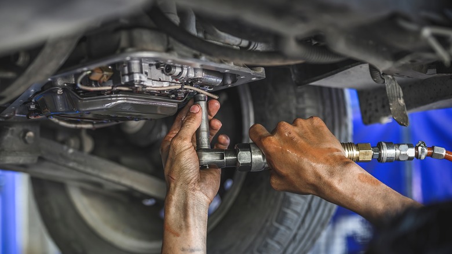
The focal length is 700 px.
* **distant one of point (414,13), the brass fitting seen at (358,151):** The brass fitting seen at (358,151)
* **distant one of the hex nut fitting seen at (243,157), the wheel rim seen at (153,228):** The wheel rim
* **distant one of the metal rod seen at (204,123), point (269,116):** Point (269,116)
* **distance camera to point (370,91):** 1.33 m
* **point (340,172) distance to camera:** 1.04 m
